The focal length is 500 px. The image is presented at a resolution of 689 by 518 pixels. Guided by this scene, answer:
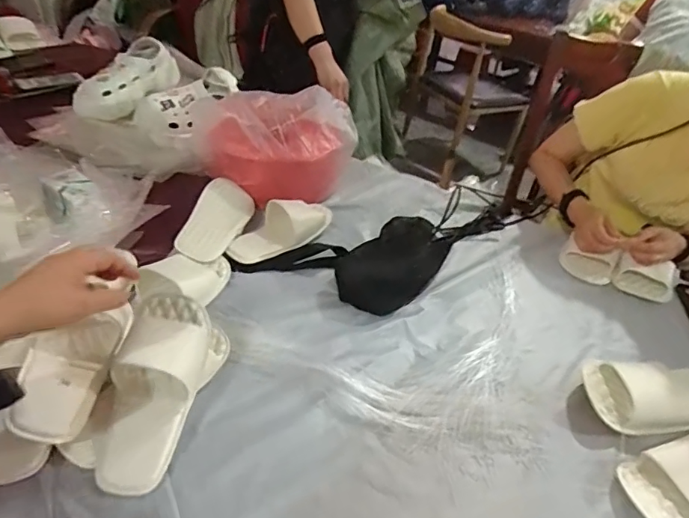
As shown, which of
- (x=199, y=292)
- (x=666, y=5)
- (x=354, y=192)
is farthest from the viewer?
(x=666, y=5)

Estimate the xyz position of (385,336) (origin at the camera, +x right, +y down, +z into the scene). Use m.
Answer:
(0.062, 0.116, 0.748)

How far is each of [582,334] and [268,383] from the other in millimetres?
511

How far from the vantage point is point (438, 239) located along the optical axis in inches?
34.82

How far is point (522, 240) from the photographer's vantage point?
0.971m

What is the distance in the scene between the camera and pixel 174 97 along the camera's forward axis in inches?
43.53

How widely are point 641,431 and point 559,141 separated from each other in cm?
67.7

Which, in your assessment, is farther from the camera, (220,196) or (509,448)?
(220,196)

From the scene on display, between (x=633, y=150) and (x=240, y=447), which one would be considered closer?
(x=240, y=447)

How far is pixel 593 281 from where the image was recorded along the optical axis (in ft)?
2.965

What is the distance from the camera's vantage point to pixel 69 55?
1.451 m

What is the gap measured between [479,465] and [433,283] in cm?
33.0

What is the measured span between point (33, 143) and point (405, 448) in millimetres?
1019

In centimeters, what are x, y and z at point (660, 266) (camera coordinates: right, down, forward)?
(56.9, 1.4, 89.2)

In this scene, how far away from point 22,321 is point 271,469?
300mm

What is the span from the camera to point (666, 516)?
0.549m

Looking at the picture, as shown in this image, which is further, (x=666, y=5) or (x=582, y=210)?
(x=666, y=5)

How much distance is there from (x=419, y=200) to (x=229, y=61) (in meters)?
1.379

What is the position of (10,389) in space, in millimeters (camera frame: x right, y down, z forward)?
(-289, 113, 433)

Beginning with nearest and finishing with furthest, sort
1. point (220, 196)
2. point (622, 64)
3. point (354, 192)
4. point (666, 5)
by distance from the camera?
point (220, 196), point (354, 192), point (622, 64), point (666, 5)

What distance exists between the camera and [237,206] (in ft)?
3.060

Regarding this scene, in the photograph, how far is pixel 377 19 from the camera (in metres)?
1.659

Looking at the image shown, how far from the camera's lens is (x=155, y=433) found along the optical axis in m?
0.571
